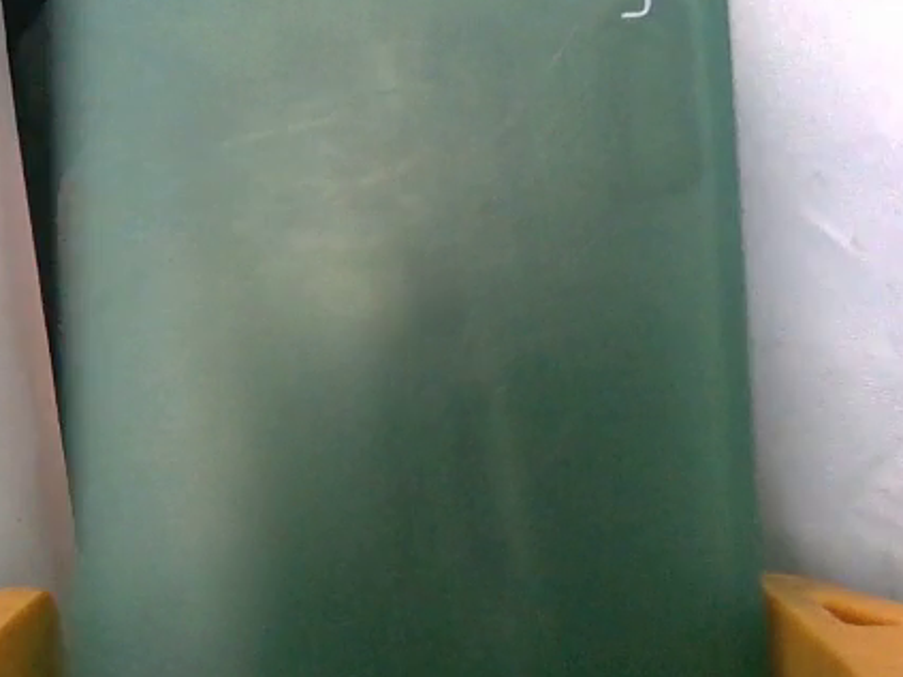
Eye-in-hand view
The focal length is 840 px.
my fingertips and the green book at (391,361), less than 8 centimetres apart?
yes

